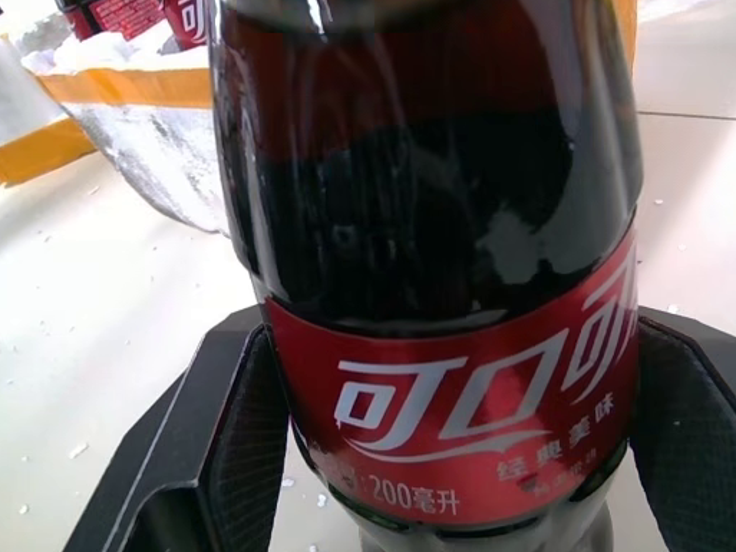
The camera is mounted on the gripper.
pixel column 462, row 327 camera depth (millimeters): 57
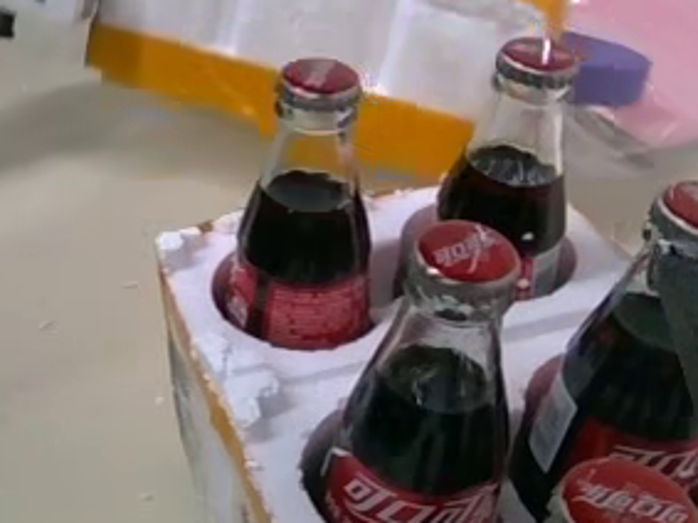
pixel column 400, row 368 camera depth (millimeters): 269
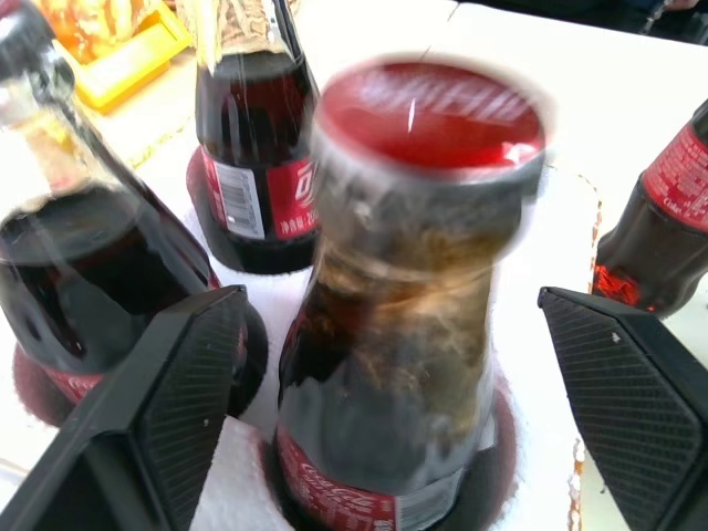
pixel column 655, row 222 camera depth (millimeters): 205
